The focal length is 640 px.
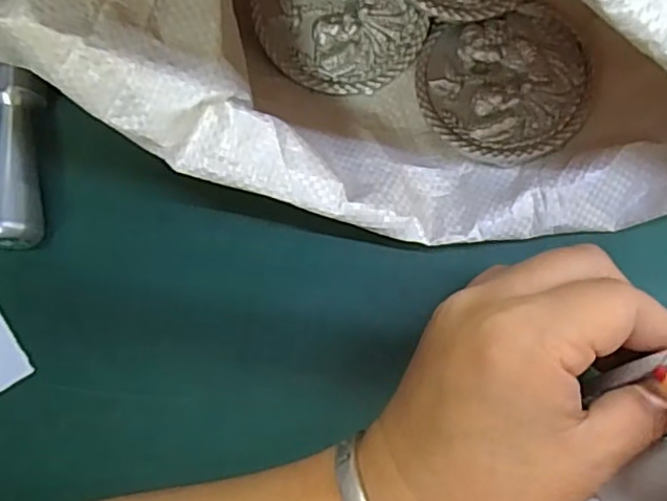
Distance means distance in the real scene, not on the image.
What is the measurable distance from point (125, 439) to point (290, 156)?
13.5 centimetres

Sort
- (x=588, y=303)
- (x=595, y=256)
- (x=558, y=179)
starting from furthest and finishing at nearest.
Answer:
(x=558, y=179), (x=595, y=256), (x=588, y=303)

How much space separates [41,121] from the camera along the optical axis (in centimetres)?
29.5

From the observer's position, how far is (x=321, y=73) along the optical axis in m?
0.278

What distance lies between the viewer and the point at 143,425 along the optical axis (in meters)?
0.269

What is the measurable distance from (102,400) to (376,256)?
126mm

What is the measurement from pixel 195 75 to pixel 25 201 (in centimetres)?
10.9

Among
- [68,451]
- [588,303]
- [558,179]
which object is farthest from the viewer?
[68,451]

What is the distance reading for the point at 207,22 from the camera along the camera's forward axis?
0.220 meters

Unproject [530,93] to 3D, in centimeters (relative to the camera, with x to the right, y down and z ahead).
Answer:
(8.1, -6.4, 26.0)

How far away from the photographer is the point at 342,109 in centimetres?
27.7

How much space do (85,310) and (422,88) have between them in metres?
0.170

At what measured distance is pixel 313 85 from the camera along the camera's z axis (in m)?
0.278

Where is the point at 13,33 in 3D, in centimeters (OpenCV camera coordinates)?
(-8.6, -5.9, 19.3)

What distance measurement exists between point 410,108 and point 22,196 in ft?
0.531

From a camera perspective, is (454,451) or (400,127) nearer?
(454,451)

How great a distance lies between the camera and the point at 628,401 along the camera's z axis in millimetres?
180

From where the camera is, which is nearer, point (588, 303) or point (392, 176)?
point (588, 303)

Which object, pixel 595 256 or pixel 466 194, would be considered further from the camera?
pixel 466 194

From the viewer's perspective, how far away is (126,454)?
0.270 m

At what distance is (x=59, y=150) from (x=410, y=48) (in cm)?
15.7

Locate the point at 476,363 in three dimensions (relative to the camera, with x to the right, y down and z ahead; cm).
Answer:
(3.8, 3.0, 16.6)

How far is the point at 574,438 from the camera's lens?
0.169 meters
